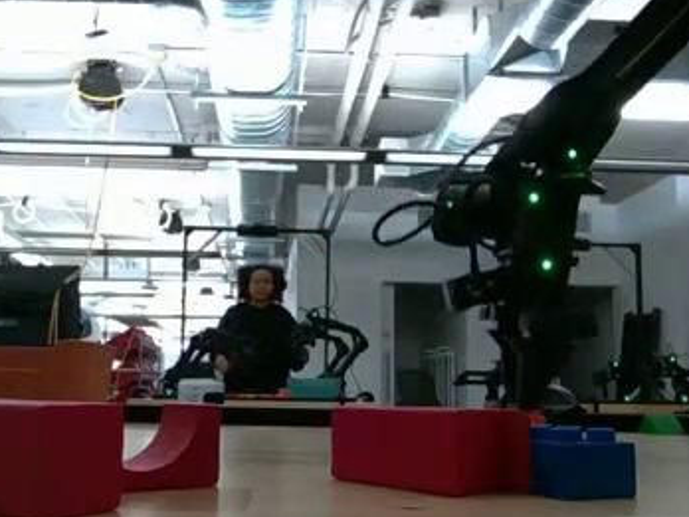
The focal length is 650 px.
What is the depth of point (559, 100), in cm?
56.6
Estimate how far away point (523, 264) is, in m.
0.58
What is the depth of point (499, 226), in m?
0.62
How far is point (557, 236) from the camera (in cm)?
57.3
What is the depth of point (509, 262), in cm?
58.3
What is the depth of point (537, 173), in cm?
64.0
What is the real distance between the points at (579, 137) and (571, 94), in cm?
3.8
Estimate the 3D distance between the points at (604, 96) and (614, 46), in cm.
4.3
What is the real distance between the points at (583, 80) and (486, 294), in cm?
20.4
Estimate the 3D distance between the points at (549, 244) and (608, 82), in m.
0.14
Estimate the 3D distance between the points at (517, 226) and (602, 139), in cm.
10.8
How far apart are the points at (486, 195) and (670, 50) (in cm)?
18.2
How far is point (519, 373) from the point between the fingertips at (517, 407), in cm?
5.4
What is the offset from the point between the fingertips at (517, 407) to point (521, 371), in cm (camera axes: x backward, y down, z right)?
4.1, -3.7, -1.2
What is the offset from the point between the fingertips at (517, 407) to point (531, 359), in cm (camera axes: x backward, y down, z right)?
4.1, -4.7, -0.3
